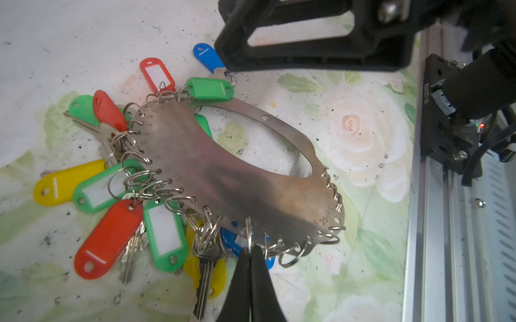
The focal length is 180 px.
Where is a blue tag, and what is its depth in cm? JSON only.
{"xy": [205, 52], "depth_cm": 20.2}
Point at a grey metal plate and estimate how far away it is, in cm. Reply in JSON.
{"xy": [210, 181], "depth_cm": 13.1}
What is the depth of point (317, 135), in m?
0.20
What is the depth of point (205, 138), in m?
0.15
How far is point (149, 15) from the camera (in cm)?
21.5
